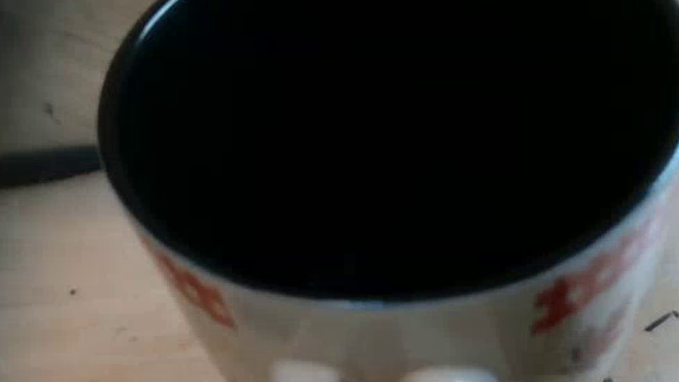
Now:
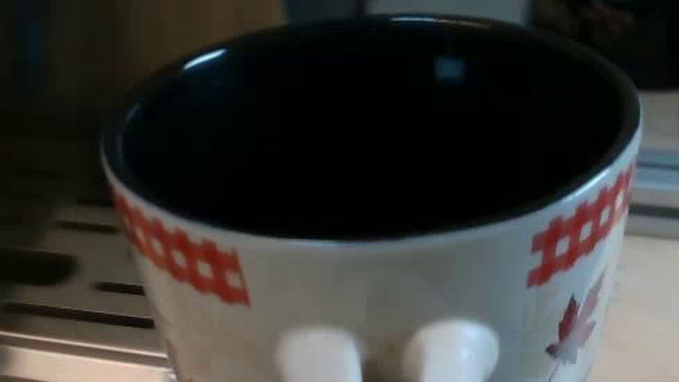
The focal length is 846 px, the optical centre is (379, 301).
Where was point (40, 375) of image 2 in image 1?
out of view
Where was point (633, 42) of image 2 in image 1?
out of view
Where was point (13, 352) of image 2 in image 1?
out of view
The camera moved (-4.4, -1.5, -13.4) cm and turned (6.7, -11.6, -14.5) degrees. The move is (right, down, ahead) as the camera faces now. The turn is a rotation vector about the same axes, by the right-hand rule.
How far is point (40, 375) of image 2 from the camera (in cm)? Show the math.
Same point in image 1: out of view, so can't triangulate
Estimated depth ≈ 31.9 cm
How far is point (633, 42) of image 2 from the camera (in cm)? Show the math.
Same point in image 1: out of view, so can't triangulate
Estimated depth ≈ 50.5 cm
